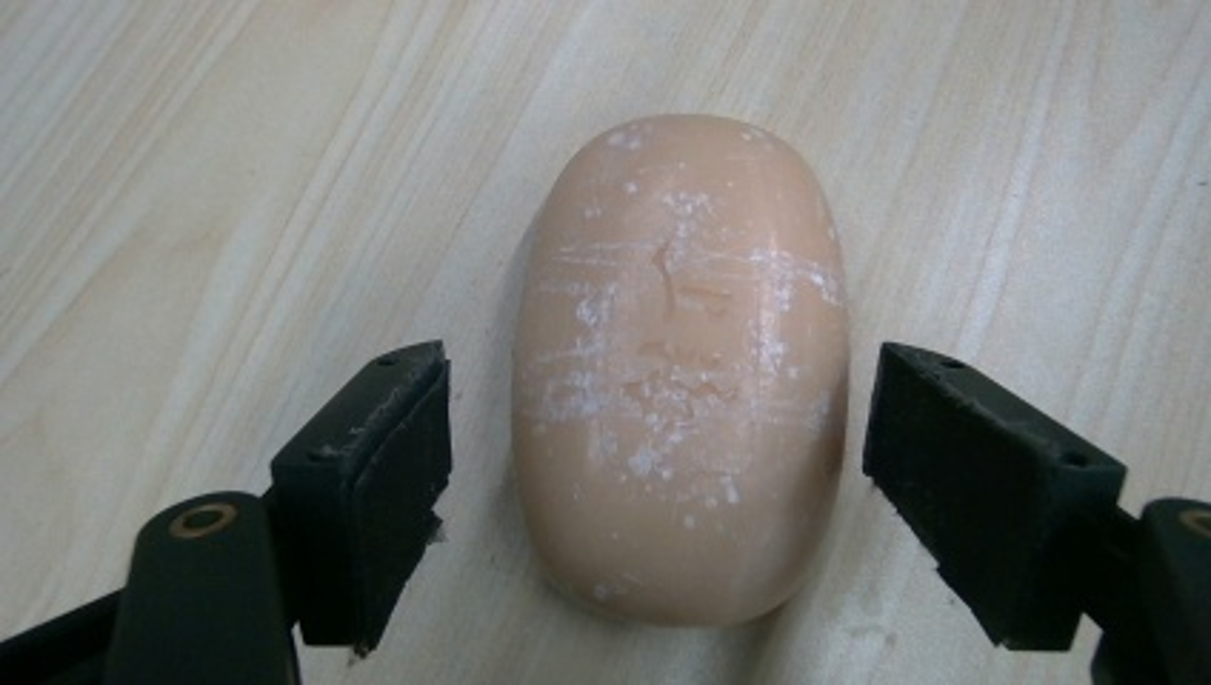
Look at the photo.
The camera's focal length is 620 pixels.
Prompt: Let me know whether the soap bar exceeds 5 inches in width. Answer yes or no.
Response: No

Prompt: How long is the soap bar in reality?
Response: ~3.5 inches

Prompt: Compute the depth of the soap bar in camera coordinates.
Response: ~3.9 inches

